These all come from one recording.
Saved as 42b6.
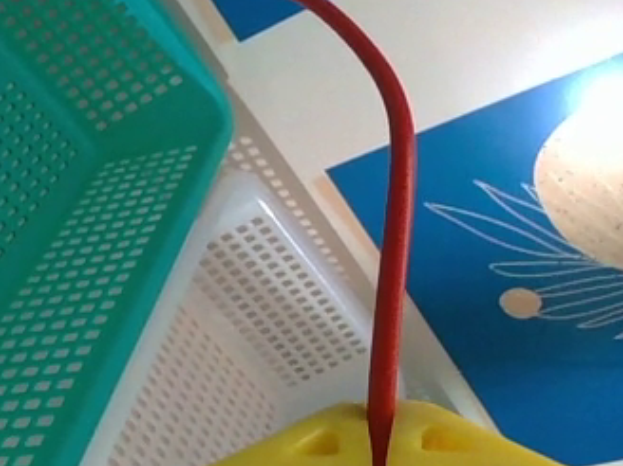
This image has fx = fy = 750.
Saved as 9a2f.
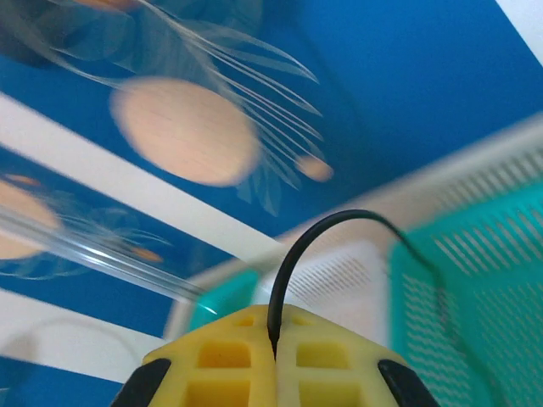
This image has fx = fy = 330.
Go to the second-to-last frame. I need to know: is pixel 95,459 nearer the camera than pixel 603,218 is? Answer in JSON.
{"value": true}
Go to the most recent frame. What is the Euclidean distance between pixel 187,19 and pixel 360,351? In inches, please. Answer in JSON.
{"value_in": 11.8}
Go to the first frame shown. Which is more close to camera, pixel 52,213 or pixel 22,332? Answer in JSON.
{"value": "pixel 22,332"}
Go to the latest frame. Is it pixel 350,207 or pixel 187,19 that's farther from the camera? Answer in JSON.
{"value": "pixel 350,207"}
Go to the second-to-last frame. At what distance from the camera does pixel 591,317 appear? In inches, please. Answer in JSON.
{"value_in": 25.0}
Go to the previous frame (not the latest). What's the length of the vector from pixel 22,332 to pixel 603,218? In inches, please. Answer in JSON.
{"value_in": 16.5}
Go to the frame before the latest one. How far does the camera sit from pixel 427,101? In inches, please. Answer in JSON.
{"value_in": 21.4}
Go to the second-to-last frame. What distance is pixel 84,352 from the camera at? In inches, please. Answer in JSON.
{"value_in": 15.7}
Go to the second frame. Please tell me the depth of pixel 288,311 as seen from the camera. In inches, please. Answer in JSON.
{"value_in": 3.4}
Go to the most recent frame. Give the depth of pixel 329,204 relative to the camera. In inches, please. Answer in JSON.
{"value_in": 18.5}
